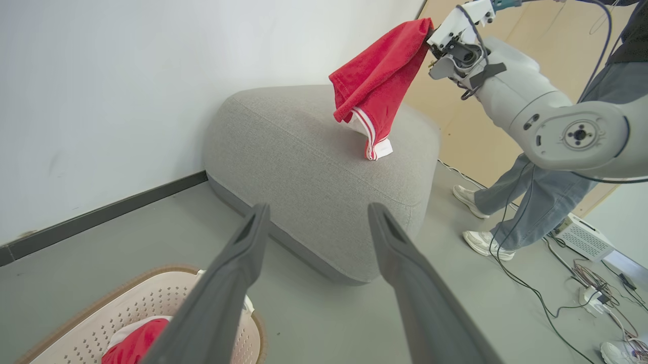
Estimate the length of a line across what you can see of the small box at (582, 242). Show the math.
Actual size ≈ 17.2 cm
Edges: (576, 251), (593, 227)
Size in the image = √((593 − 576)² + (251 − 227)²) = 29 px
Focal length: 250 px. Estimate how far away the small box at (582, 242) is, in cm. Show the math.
Depth = focal length × actual size / size in the image = 250 × 17.2 / 29 = 148.3 cm
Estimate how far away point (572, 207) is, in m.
0.79
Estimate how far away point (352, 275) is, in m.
0.55
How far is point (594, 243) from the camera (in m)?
1.35
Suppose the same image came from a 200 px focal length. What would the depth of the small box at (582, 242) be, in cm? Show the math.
Depth = focal length × actual size / size in the image = 200 × 17.2 / 29 = 118.6 cm
